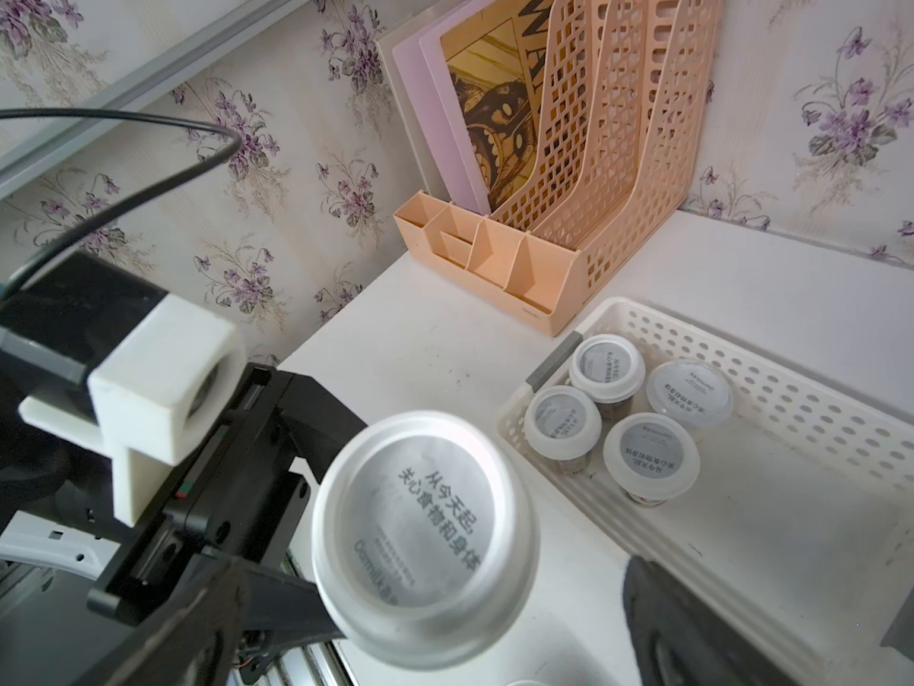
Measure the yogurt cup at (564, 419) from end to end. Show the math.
Real span: about 7.1 cm
Opposite edges: (548, 458), (578, 389)
Span in pixels = sqrt((578 - 548)^2 + (458 - 389)^2) = 75 px
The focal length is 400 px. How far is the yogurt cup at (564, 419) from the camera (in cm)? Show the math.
Distance from the camera = focal length * real span / span in pixels = 400 * 7.1 / 75 = 37.9 cm
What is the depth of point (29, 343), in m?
0.09
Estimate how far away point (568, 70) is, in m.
0.57
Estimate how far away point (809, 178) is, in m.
0.49
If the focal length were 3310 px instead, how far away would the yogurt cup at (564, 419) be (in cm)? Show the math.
Distance from the camera = focal length * real span / span in pixels = 3310 * 7.1 / 75 = 313.3 cm
